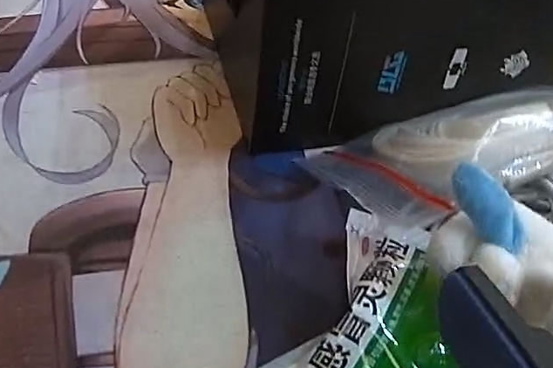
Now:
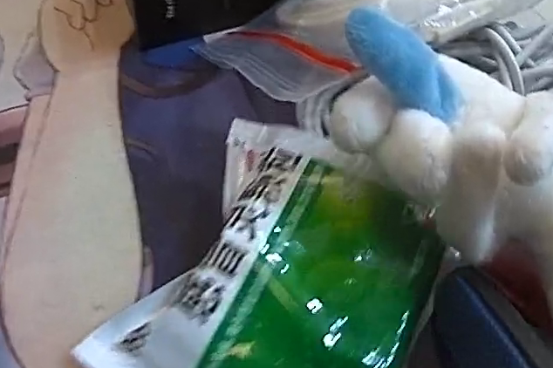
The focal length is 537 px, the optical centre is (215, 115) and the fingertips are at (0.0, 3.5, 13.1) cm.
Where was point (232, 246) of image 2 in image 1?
[359, 318]
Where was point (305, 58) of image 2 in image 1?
[406, 191]
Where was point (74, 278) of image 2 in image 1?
[186, 351]
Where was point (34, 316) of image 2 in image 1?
out of view
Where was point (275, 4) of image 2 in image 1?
[370, 133]
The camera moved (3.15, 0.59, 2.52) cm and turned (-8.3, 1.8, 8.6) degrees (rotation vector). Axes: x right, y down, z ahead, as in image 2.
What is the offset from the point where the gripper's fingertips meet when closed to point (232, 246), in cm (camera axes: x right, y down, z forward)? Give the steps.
Match in image 1: (359, 318)
Lens distortion: too large to triangulate
Depth ≈ 10.7 cm
Right of the camera = (x - centre x) · depth / focal length = (232 - 215) · 10.7 / 537 = 0.3 cm
Down from the camera = (y - centre y) · depth / focal length = (246 - 115) · 10.7 / 537 = 2.6 cm
Offset = (right, down, depth) - fingertips = (0.3, 2.6, 10.7) - (0.0, 3.5, 13.1) = (0.3, -0.9, -2.4) cm
Between the fingers? maybe
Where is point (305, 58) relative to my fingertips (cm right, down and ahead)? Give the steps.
Match in image 1: (406, 191)
Lens distortion: too large to triangulate
Depth ≈ 12.7 cm
Right of the camera = (x - centre x) · depth / focal length = (305 - 215) · 12.7 / 537 = 2.1 cm
Down from the camera = (y - centre y) · depth / focal length = (58 - 115) · 12.7 / 537 = -1.3 cm
Offset = (right, down, depth) - fingertips = (2.1, -1.3, 12.7) - (0.0, 3.5, 13.1) = (2.1, -4.8, -0.4) cm
Between the fingers? no
